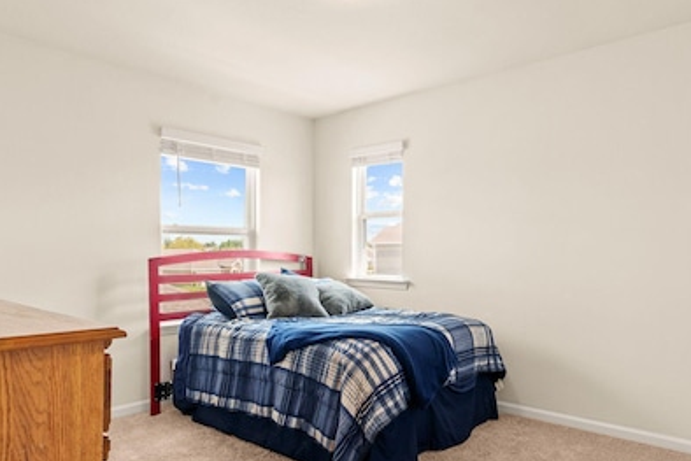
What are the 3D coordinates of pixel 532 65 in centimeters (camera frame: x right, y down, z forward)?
(124, -109, 348)

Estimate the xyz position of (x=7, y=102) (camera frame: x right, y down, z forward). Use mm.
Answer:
(-1944, -736, 3288)

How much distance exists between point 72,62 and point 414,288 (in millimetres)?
2770

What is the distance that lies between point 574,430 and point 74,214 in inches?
133

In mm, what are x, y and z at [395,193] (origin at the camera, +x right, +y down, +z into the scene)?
(425, -300, 4402)

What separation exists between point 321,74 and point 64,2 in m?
1.57

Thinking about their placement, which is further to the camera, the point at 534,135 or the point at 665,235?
the point at 534,135

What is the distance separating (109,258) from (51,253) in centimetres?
34

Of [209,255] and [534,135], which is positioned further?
[209,255]

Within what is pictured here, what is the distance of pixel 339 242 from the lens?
15.5 ft

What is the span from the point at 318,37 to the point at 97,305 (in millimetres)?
2205

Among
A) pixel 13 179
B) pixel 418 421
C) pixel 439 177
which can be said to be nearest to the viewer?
pixel 418 421

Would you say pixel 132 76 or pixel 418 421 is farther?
pixel 132 76

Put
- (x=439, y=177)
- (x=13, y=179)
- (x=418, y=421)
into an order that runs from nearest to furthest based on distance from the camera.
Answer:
(x=418, y=421), (x=13, y=179), (x=439, y=177)

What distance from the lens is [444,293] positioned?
3912 mm

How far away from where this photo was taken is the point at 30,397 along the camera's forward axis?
3.10ft

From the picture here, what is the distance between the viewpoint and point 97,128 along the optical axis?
3638mm

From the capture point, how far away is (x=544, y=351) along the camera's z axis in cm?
333

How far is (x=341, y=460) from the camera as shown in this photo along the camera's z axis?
2.39 m

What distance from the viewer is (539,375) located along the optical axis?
11.0 ft

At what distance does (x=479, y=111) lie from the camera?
375cm

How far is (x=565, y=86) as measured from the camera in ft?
10.9

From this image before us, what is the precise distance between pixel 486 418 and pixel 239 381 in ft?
5.12
